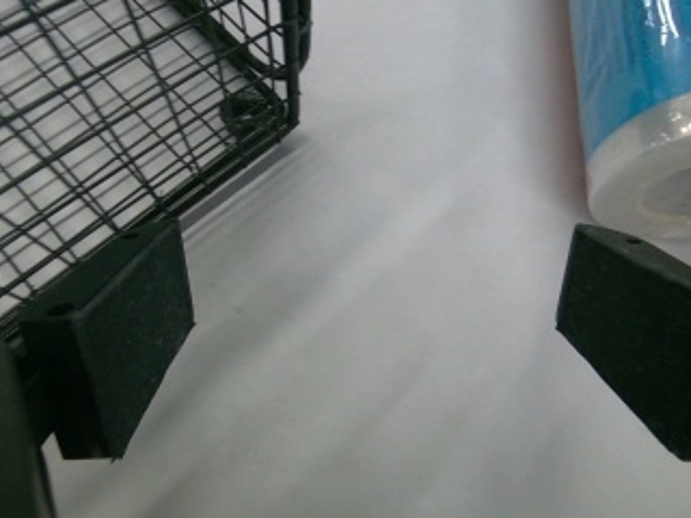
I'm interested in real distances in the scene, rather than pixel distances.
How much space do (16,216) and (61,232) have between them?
1.3 cm

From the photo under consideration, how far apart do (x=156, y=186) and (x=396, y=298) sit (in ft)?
0.243

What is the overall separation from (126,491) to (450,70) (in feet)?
0.506

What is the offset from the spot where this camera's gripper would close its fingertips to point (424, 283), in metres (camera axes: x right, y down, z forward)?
(0.013, 0.005, 0.023)

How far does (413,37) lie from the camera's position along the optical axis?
0.519 ft

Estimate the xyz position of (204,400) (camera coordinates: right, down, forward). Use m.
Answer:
(-0.036, 0.036, 0.120)

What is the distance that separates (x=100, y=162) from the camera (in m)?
0.137

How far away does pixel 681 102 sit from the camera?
104mm

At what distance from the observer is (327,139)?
14.6cm

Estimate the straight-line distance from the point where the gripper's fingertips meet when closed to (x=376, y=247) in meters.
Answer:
0.026

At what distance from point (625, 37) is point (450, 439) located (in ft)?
0.368

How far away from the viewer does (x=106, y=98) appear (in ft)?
0.463

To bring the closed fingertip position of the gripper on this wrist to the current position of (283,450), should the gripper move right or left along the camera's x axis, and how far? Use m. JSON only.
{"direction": "left", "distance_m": 0.025}

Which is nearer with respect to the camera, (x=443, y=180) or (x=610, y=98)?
(x=610, y=98)

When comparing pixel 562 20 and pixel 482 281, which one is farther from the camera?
pixel 562 20

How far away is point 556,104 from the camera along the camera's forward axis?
0.155 m

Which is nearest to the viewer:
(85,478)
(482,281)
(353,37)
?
(85,478)

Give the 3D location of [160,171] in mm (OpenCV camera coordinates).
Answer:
(-53, -25, 135)

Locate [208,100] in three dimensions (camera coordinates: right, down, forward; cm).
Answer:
(-4.3, -4.9, 14.5)

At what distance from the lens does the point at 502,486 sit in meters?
0.119

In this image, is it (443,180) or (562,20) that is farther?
(562,20)

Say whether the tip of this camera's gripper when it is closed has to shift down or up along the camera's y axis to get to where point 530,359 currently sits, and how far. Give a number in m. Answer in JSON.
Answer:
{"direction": "down", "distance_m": 0.026}

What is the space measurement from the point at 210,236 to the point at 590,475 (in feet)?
0.398

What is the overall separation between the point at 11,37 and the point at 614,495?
0.717 feet

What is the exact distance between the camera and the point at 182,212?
0.134 m

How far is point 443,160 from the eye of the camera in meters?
0.147

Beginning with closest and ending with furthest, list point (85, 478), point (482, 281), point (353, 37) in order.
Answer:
point (85, 478)
point (482, 281)
point (353, 37)
